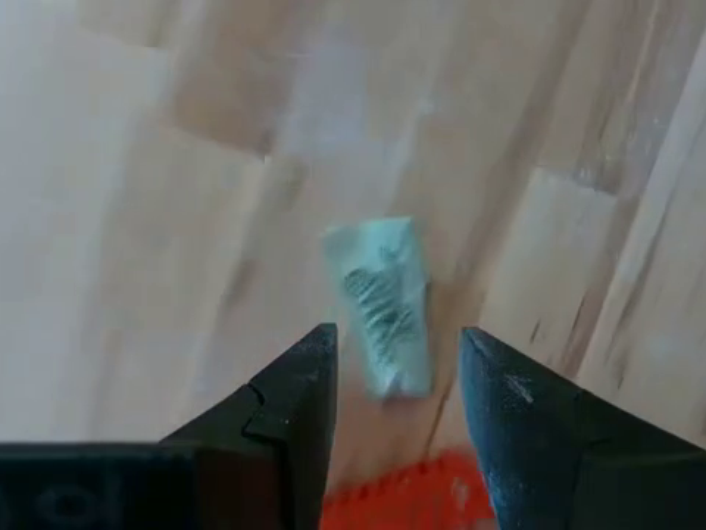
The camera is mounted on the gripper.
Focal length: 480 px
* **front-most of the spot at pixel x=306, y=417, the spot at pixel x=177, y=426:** the spot at pixel x=306, y=417
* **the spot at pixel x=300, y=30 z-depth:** 164 mm
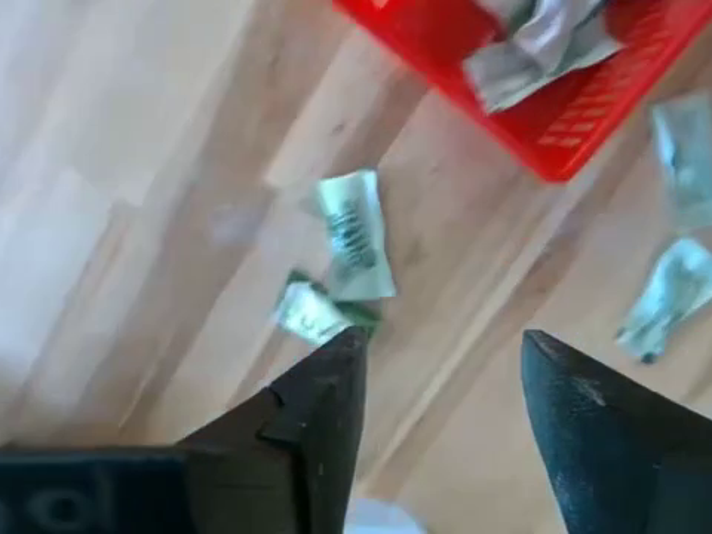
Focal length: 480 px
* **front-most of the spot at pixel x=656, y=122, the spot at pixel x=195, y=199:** the spot at pixel x=656, y=122
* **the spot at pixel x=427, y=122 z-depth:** 223 mm
